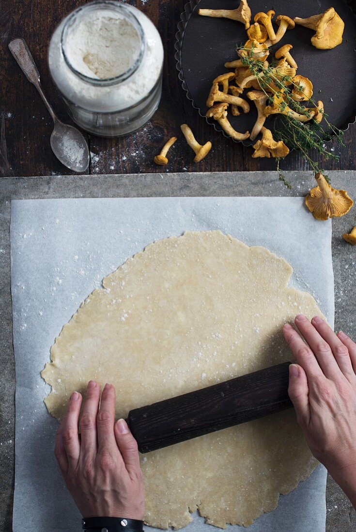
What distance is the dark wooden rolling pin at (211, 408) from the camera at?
28.4 inches.
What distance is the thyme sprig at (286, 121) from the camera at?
31.1 inches.
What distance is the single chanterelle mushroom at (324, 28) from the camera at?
30.6 inches.
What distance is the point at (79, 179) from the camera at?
32.0 inches.
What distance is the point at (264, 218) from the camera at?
32.0 inches.
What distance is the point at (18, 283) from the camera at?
31.5 inches.
